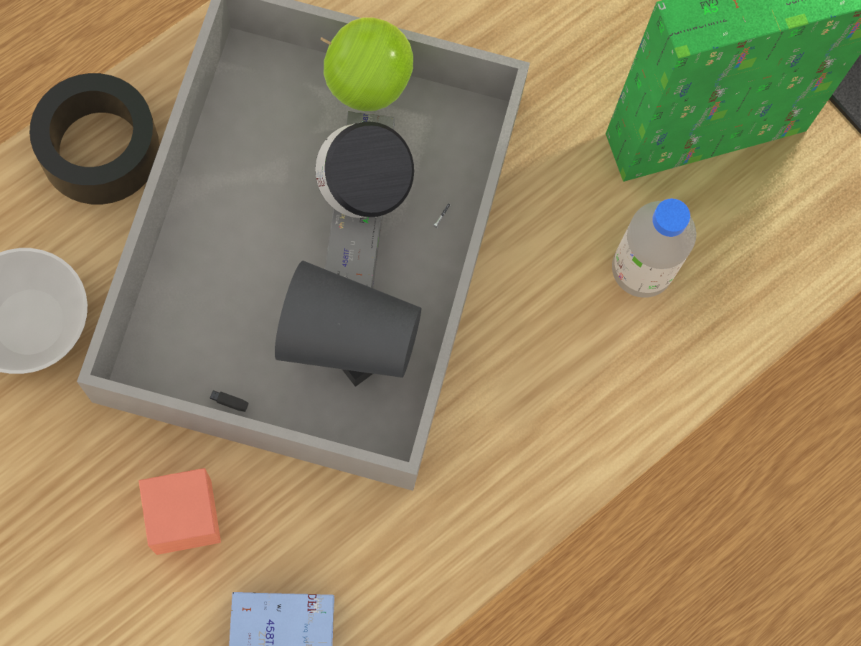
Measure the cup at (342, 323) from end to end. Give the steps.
Physical span: about 11.5 cm
Endpoints: (282, 308), (414, 341)
Apparent span = sqrt((414 - 282)^2 + (341 - 308)^2) = 136 px
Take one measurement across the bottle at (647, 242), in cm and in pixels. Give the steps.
Physical span: about 5.6 cm
Endpoints: (626, 232), (683, 261)
Apparent span = sqrt((683 - 626)^2 + (261 - 232)^2) = 64 px
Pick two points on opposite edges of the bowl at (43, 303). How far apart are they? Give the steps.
Physical span: about 10.6 cm
Endpoints: (43, 250), (43, 368)
Apparent span = 368 - 250 = 118 px
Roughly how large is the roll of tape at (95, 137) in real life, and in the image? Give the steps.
Physical span: about 12.2 cm
Endpoints: (66, 79), (125, 197)
Apparent span = sqrt((125 - 66)^2 + (197 - 79)^2) = 132 px
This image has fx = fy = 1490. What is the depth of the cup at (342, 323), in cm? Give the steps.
Distance = focal length * physical span / apparent span = 1490 * 11.5 / 136 = 126.0 cm
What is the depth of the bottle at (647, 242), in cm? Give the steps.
Distance = focal length * physical span / apparent span = 1490 * 5.6 / 64 = 130.4 cm
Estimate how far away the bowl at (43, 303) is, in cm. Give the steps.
Distance = focal length * physical span / apparent span = 1490 * 10.6 / 118 = 133.8 cm
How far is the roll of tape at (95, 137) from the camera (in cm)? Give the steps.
Distance = focal length * physical span / apparent span = 1490 * 12.2 / 132 = 137.7 cm
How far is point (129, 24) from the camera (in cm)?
216.7
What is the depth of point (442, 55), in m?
1.387
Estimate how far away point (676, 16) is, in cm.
118.6
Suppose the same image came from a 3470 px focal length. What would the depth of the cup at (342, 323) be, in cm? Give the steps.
Distance = focal length * physical span / apparent span = 3470 * 11.5 / 136 = 293.4 cm
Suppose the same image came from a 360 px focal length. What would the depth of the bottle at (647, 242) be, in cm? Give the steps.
Distance = focal length * physical span / apparent span = 360 * 5.6 / 64 = 31.5 cm
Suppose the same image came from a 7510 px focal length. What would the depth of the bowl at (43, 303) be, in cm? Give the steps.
Distance = focal length * physical span / apparent span = 7510 * 10.6 / 118 = 674.6 cm
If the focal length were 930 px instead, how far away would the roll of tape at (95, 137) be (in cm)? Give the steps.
Distance = focal length * physical span / apparent span = 930 * 12.2 / 132 = 86.0 cm
